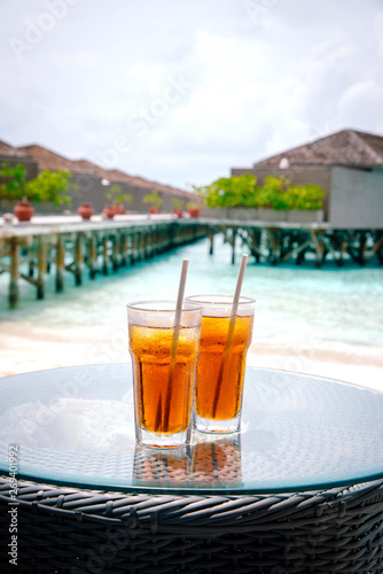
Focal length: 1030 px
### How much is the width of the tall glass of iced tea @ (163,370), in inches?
2.6 in.

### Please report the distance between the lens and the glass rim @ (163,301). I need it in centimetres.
116.2 cm.

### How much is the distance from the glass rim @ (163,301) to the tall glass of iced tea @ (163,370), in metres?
0.094 m.

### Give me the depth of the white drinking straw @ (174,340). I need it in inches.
42.9 in.

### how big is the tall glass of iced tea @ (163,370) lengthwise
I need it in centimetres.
15.6 cm.

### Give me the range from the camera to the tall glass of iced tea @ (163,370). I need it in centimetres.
110.2 cm.

